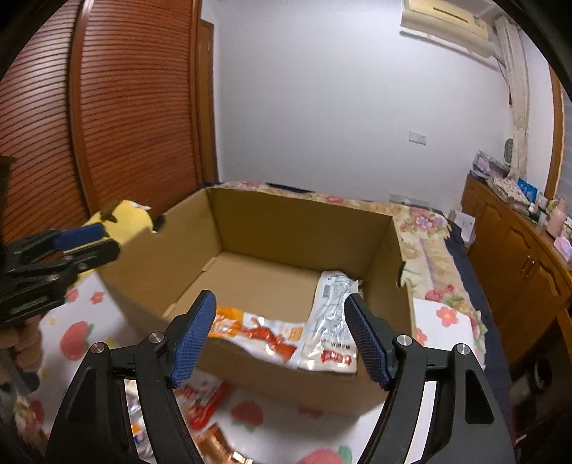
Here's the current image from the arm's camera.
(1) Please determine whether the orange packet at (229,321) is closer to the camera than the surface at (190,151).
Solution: yes
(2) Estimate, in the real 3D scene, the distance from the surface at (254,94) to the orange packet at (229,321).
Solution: approx 2.084 m
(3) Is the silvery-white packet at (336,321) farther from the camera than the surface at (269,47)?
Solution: no
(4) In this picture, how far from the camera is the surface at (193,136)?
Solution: It's 1.079 m away.
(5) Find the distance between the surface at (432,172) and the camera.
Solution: The camera is 1.595 m from the surface at (432,172).
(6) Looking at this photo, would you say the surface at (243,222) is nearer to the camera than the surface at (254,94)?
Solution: yes
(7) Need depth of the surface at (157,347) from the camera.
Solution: The depth is 0.063 m.
